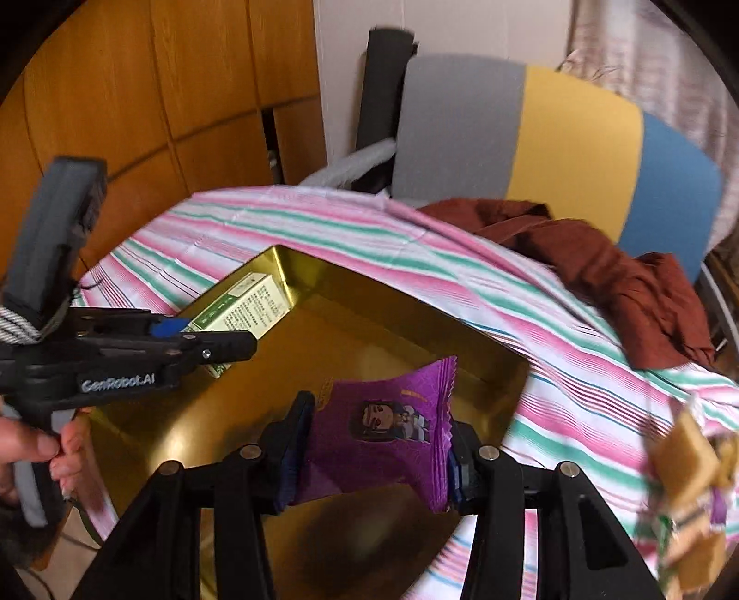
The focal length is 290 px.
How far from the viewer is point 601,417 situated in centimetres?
18.1

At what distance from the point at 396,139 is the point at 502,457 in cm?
94.8

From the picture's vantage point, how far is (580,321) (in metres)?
0.259

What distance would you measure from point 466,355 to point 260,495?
186mm

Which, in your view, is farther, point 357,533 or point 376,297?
point 376,297

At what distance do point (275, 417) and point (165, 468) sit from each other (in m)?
0.153

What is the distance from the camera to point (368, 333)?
0.259 metres

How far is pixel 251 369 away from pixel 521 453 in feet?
0.778

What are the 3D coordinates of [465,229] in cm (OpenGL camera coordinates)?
(19.1, 18.4, -51.4)

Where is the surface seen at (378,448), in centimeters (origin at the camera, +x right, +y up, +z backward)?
(0.3, -3.5, -7.5)

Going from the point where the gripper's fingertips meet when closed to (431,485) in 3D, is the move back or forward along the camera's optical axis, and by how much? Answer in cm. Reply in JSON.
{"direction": "back", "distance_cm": 6.1}

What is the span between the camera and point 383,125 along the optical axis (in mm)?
823

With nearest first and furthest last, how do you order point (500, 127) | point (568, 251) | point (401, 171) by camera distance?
point (568, 251), point (500, 127), point (401, 171)

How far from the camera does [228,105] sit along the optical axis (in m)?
0.641

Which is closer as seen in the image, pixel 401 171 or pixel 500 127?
pixel 500 127

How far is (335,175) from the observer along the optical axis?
601 mm

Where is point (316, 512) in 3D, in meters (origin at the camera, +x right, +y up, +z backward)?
(-0.035, -0.129, -0.160)

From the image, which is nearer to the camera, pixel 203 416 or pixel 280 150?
pixel 203 416

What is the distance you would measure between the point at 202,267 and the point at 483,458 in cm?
41.3

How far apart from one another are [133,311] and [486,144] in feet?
2.815

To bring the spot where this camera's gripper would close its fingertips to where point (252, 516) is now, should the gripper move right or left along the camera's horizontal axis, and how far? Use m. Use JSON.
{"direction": "left", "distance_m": 0.028}

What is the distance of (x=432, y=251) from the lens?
33.2cm

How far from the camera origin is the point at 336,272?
256 millimetres

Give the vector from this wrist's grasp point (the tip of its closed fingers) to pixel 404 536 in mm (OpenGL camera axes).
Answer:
(23, -103, -16)

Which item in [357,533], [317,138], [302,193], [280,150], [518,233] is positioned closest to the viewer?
[357,533]

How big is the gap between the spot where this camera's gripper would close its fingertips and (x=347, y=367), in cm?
11.0

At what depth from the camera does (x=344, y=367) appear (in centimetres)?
23.8
